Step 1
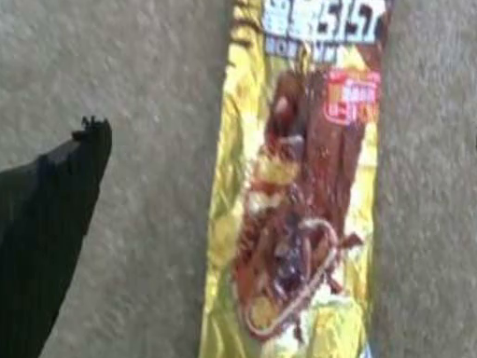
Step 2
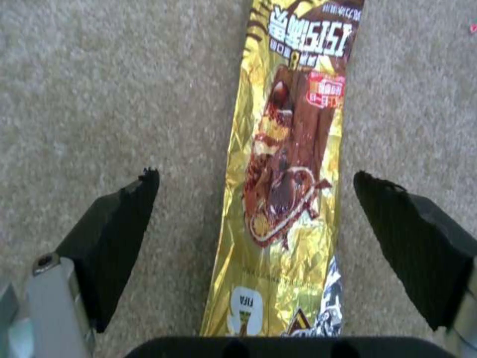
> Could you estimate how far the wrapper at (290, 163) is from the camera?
14.1 centimetres.
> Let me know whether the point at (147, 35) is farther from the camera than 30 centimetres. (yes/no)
No.
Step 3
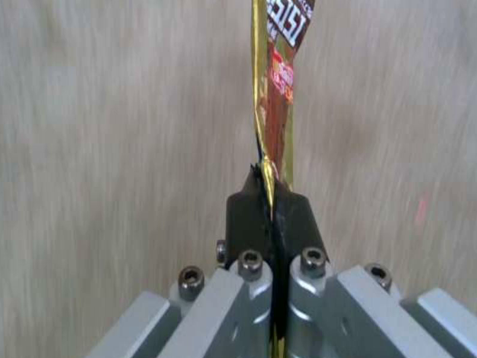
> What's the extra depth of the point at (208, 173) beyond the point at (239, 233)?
11.6 centimetres.
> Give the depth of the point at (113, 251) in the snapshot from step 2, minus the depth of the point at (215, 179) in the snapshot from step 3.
-13.9 centimetres.
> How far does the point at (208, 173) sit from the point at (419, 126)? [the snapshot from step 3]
19.7 centimetres.
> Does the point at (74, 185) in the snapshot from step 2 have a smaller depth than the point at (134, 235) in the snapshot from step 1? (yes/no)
Yes.
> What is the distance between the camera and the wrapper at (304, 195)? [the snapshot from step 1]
19.0 centimetres.
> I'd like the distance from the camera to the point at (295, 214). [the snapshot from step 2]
13.4 centimetres.
